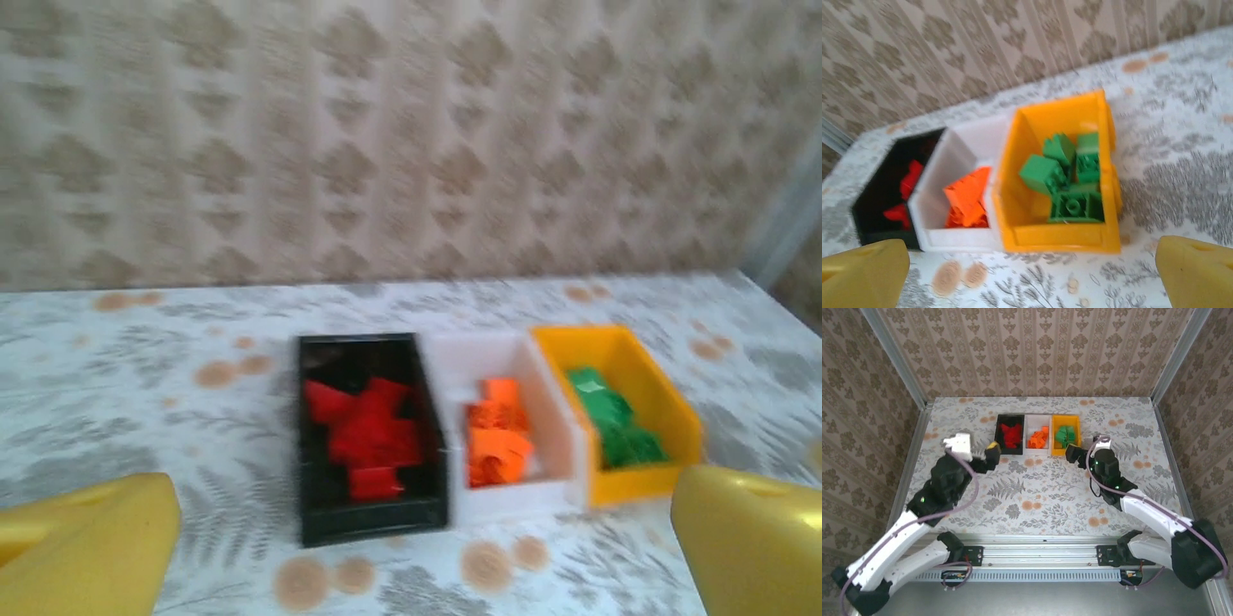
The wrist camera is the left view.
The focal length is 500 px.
**Which way, up or down in the wrist camera picture, should the jaws move so they point straight at the white bin at (515, 493)? Tell me briefly.**
Should be down.

**To point directly at the black bin at (371, 518), which way does the arm need to shift in the wrist camera view, upward or downward? Answer in a sentence.**
Go down.

**depth of the white bin at (515, 493)
[m] Tell me briefly.**
0.413 metres.

**Robot, how far forward along the gripper's pointing direction is the black bin at (371, 518) from your fingertips? [m] Tell me briefly.**
Looks like 0.205 metres.

**Left or right: which way must the jaws travel to line up with the black bin at (371, 518)? Tell me briefly.**
Left, as far as I can tell.

